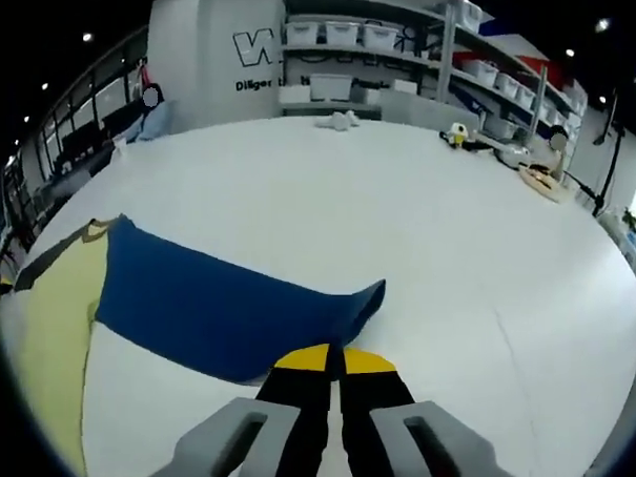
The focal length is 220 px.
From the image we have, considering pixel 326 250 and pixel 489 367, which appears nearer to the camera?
pixel 489 367

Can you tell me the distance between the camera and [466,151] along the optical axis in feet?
2.043

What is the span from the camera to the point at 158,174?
17.08 inches

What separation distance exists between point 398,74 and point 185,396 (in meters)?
2.888

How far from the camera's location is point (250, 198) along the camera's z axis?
1.069ft

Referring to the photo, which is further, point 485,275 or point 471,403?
point 485,275

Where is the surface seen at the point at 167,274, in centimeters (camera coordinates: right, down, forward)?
(-16.8, 3.9, 20.5)

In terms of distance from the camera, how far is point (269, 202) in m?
0.315

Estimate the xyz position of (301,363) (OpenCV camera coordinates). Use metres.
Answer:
(-0.008, 0.054, 0.086)

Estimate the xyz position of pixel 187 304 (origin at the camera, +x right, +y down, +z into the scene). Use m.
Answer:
(-0.125, 0.061, 0.180)

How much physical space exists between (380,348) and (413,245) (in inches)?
5.39

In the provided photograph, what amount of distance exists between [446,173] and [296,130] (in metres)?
0.467

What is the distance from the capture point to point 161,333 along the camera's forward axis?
0.153 meters

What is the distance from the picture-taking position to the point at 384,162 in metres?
0.446

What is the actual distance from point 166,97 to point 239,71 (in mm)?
876

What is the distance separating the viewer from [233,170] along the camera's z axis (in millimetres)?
411

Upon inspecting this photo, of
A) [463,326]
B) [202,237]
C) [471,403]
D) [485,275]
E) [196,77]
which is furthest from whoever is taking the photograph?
[196,77]

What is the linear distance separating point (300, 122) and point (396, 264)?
0.738 m

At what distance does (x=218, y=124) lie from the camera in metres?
2.229

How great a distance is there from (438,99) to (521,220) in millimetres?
1931

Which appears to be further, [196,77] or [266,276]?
[196,77]

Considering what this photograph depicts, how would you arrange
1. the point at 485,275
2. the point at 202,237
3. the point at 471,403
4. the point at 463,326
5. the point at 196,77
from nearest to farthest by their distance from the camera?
the point at 471,403 < the point at 463,326 < the point at 485,275 < the point at 202,237 < the point at 196,77

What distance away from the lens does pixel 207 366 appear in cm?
13.9
